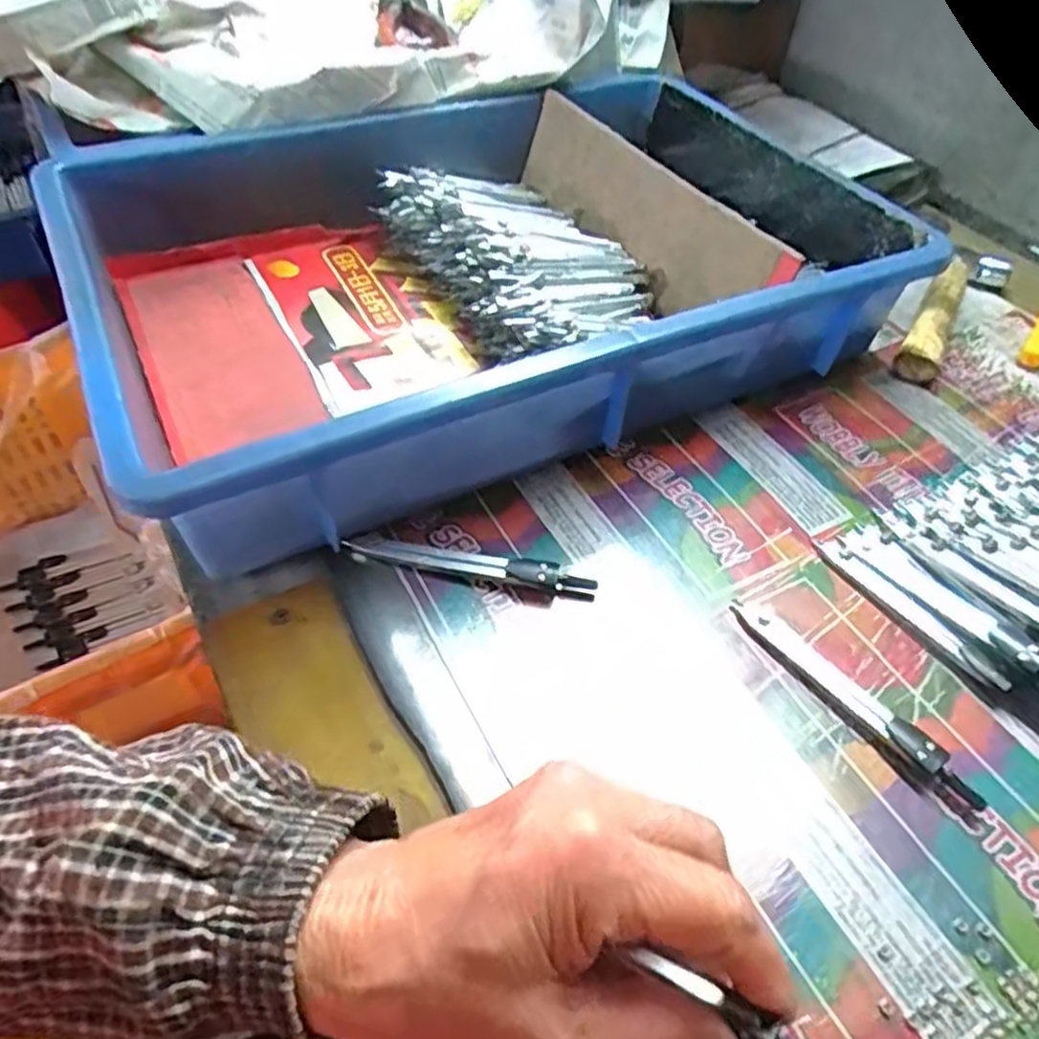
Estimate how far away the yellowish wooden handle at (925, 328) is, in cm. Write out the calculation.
Opposite edges: (966, 262), (908, 382)
True size ≈ 8.5 cm
Apparent size = √((966 − 908)² + (382 − 262)²) = 133 px
Focal length ≈ 740 px
Distance from the camera = focal length × true size ÷ apparent size = 740 × 8.5 ÷ 133 = 47.3 cm
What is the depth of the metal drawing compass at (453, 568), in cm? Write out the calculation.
Opposite edges: (340, 542), (599, 587)
True size ≈ 12.0 cm
Apparent size = √((599 − 340)² + (587 − 542)²) = 263 px
Distance from the camera = focal length × true size ÷ apparent size = 740 × 12.0 ÷ 263 = 33.8 cm
